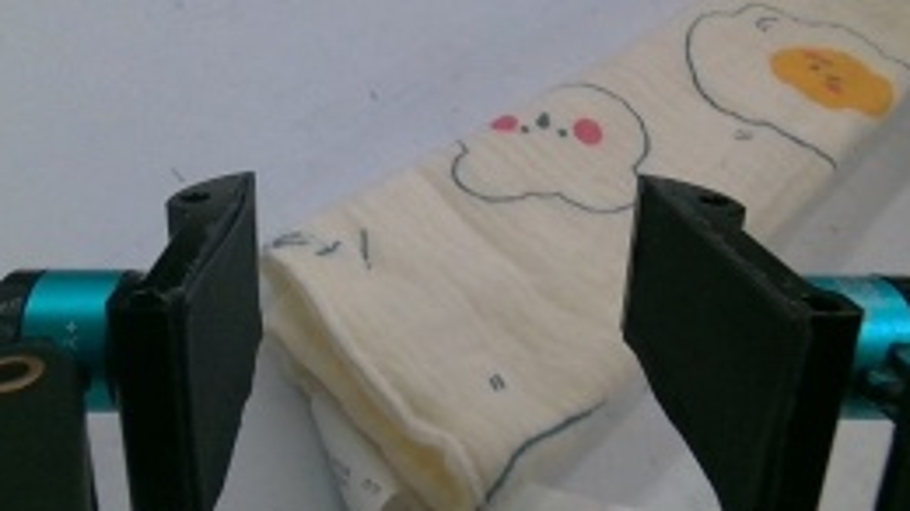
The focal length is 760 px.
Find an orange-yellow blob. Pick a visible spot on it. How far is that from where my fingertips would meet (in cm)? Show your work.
Where the fingertips would meet: at (436, 246), depth ≈ 11.4 cm
Orange-yellow blob: at (831, 78), depth ≈ 23.4 cm
Forward = object depth - fingertip depth = 23.4 - 11.4 = 12.0 cm
Right of the fingertips ≈ 13.3 cm
Down from the fingertips ≈ -4.4 cm
Straight-line distance = √(forward² + right² + down²) = √(12.0² + 13.3² + (-4.4)²) = 18.4 cm
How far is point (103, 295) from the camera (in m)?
0.08
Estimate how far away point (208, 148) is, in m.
0.21
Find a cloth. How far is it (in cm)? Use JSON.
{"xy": [446, 285], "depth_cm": 16.6}
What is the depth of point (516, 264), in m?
0.17
